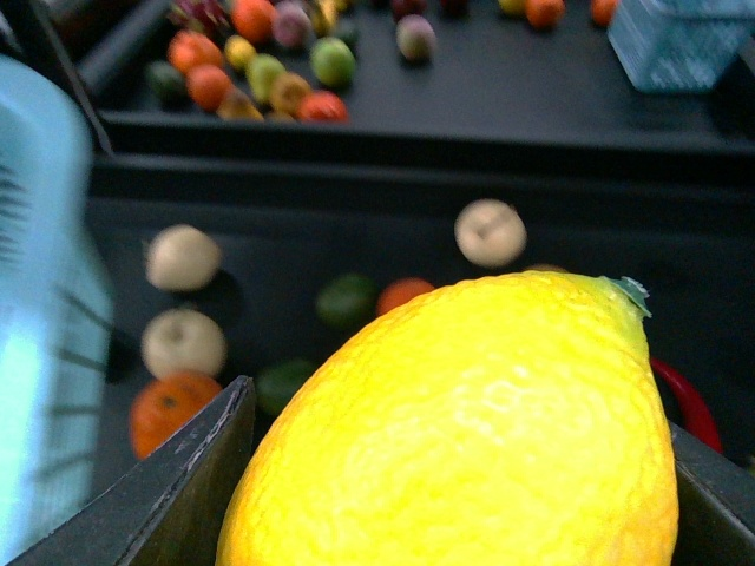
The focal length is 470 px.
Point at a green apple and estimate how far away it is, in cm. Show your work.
Pixel: (328, 61)
Edge pixels: (310, 62), (355, 62)
Apparent size = 355 − 310 = 45 px
Real size ≈ 8.5 cm
Depth = focal length × real size / apparent size = 470 × 8.5 / 45 = 88.8 cm
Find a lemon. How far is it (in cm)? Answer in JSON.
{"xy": [486, 429], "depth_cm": 6.1}
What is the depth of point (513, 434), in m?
0.061
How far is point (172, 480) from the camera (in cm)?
6.8
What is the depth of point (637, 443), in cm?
6.3
